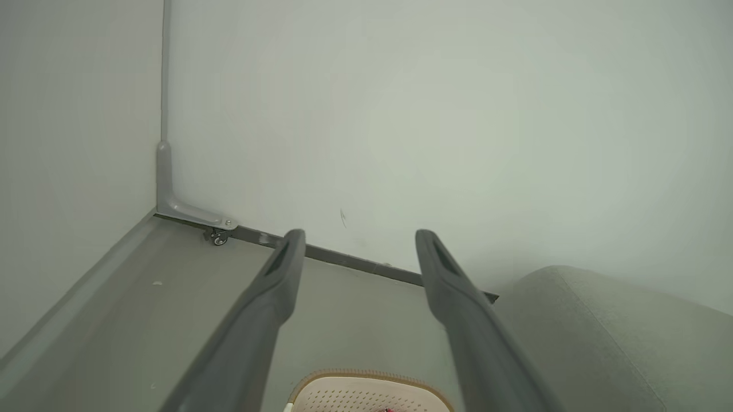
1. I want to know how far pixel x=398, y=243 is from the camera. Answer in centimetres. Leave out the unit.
88.2
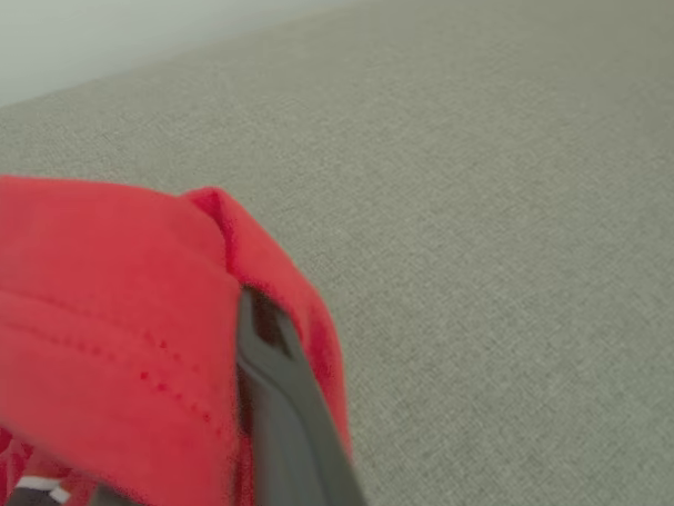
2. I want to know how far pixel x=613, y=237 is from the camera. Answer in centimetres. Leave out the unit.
30.3
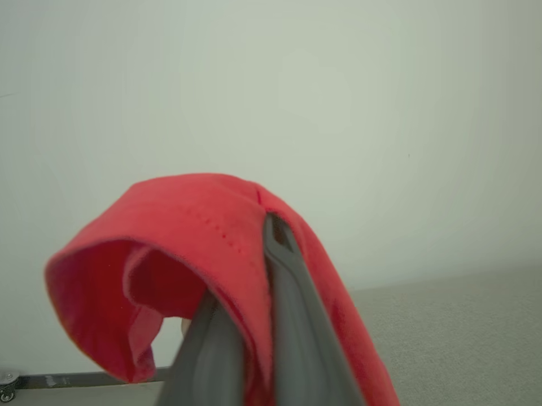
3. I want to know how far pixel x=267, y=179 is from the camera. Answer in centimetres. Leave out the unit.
72.2
